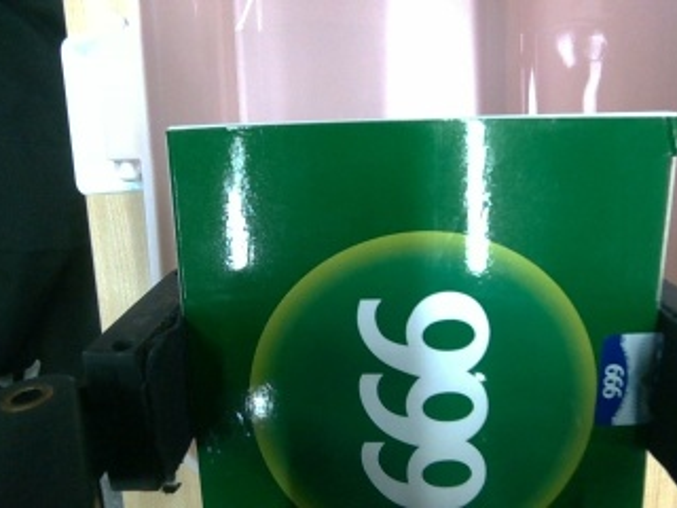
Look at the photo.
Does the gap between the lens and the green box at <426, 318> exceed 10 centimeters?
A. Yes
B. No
B

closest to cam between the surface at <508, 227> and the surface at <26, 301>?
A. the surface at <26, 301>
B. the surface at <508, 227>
B

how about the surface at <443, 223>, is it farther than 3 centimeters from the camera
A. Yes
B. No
A

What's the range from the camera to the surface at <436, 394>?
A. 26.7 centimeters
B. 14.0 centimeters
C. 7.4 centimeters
C

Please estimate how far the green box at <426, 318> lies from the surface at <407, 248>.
1.2 centimeters

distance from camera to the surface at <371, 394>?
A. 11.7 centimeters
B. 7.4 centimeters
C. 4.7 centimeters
B

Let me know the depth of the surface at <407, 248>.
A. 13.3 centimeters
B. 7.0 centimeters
B

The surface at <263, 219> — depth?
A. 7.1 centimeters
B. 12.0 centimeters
A

